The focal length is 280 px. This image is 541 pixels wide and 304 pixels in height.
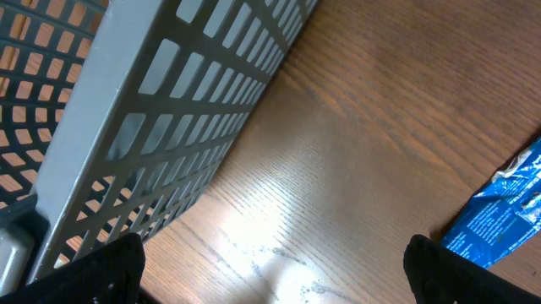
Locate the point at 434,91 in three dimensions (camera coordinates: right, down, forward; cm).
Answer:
(17.8, -6.7, 29.9)

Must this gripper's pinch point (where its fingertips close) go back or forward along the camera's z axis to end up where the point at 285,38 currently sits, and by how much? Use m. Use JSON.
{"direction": "forward", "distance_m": 0.185}

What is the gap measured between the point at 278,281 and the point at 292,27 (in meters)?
0.314

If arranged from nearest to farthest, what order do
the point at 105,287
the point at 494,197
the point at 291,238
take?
the point at 105,287
the point at 494,197
the point at 291,238

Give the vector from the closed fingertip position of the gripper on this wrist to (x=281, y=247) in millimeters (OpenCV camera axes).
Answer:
(13, 91, 267)

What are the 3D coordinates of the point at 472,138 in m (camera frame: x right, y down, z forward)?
(0.216, -0.016, 0.293)

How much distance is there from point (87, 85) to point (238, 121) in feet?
0.688

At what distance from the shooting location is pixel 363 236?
1.093 ft

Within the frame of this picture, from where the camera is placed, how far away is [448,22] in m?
0.290

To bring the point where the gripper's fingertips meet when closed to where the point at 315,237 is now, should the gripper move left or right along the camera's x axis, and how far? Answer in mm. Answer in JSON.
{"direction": "right", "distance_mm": 56}

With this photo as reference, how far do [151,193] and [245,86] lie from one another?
0.120 meters

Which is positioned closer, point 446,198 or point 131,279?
point 131,279

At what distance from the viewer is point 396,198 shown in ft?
1.048

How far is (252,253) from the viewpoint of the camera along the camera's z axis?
373 mm

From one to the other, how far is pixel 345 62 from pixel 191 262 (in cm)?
34.4

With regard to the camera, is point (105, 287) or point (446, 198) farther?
point (446, 198)

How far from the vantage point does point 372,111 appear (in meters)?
0.318

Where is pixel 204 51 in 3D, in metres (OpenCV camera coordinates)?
(-0.035, -0.051, 0.140)

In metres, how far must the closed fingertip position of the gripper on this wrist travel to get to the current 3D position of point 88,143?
0.077

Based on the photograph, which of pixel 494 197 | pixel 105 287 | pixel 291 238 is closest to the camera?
pixel 105 287

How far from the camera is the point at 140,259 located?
10.2 cm

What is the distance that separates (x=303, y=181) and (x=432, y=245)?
0.265 m

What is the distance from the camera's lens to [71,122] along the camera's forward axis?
10.0 centimetres

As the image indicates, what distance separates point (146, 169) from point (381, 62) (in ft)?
0.891

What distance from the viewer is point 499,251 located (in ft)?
0.890

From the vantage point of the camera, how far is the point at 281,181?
35.4cm
